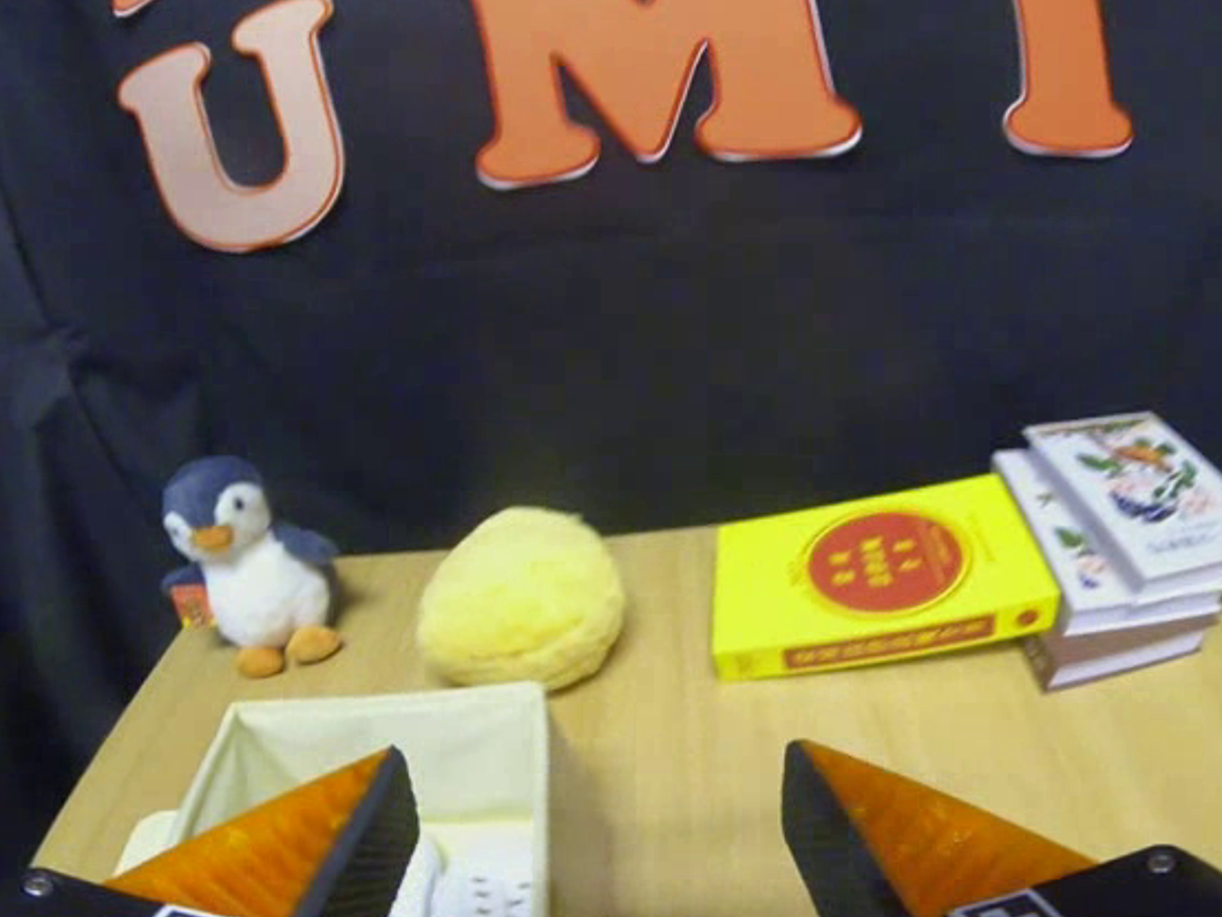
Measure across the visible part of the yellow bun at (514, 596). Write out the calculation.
Real size ≈ 14.4 cm
Opposite edges: (425, 590), (623, 605)
Size in the image = √((623 − 425)² + (605 − 590)²) = 199 px
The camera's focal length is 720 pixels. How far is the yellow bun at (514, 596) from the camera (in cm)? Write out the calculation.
Distance from the camera = focal length × real size ÷ size in the image = 720 × 14.4 ÷ 199 = 52.1 cm
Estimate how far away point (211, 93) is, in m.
0.607
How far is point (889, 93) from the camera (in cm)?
52.5
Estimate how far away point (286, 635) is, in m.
0.592
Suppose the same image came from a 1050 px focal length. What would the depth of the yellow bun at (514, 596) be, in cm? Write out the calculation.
Distance from the camera = focal length × real size ÷ size in the image = 1050 × 14.4 ÷ 199 = 76.0 cm
